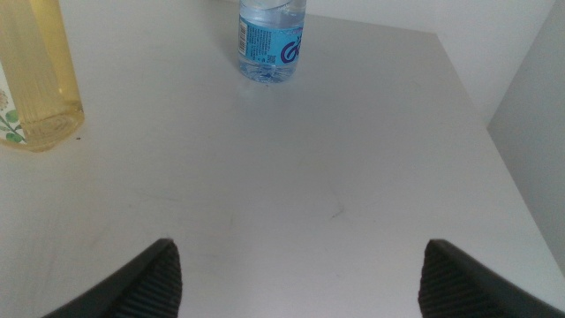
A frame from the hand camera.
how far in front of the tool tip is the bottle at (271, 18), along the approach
29.8 centimetres
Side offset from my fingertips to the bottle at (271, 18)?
1.7 centimetres to the left
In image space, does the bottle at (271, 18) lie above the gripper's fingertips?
yes
